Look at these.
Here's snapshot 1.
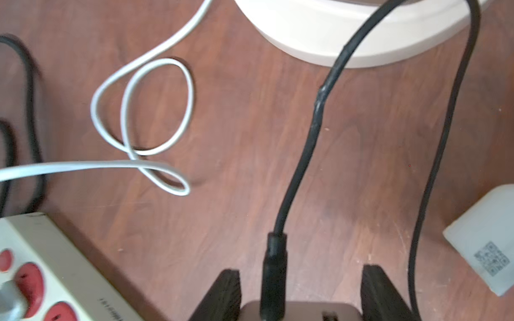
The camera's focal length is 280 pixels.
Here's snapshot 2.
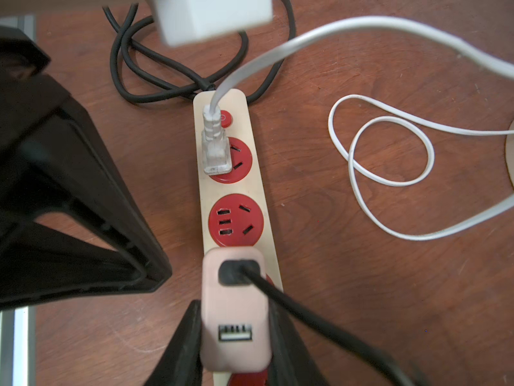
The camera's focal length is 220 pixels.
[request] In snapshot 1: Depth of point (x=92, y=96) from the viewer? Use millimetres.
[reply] It's about 279 mm away.
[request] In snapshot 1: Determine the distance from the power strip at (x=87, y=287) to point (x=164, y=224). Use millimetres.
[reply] ~76 mm
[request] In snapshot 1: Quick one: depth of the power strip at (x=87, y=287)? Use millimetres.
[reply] Somewhere near 257 mm.
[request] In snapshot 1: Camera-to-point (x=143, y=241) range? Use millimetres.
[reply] That's 248 mm.
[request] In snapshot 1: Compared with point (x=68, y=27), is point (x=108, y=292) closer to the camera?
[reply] yes
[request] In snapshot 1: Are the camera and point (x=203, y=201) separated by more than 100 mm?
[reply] yes
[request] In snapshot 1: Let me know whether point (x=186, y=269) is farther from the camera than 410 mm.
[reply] no
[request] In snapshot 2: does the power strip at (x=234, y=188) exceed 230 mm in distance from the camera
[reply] no
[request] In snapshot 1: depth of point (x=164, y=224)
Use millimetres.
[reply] Roughly 240 mm.
